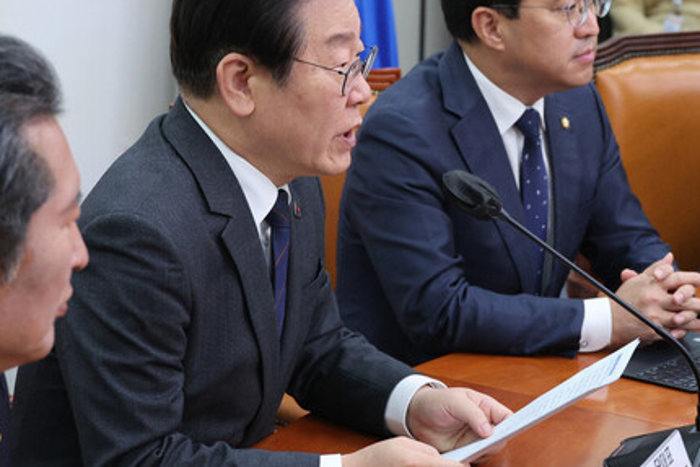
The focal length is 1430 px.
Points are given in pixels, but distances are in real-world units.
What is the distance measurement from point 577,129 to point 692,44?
2.78 feet

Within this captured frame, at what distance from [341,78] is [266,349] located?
343 millimetres

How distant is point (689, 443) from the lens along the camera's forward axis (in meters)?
1.72

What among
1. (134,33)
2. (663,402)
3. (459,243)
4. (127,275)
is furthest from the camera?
(134,33)

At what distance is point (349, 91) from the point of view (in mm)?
1777

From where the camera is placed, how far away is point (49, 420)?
173 cm

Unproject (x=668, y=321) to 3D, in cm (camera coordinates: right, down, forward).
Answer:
(49, 13, 218)

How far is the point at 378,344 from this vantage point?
242cm

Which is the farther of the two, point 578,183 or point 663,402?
point 578,183

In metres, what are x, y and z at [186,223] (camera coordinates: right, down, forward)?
(-0.19, -0.01, 1.66)

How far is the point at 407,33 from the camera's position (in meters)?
4.81

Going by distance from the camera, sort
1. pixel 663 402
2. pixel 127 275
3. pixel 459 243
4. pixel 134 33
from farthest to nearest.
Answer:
pixel 134 33, pixel 459 243, pixel 663 402, pixel 127 275

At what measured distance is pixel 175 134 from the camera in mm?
1751

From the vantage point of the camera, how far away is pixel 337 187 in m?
2.68

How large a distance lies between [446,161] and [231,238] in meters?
0.72

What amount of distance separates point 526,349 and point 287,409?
0.38 meters

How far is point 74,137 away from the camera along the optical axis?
128 inches

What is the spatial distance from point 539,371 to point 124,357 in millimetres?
736

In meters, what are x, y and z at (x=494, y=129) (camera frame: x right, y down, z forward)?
(0.24, -0.18, 2.41)

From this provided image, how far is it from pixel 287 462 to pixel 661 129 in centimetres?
181

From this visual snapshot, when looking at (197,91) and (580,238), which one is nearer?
(197,91)

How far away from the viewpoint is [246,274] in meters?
1.71
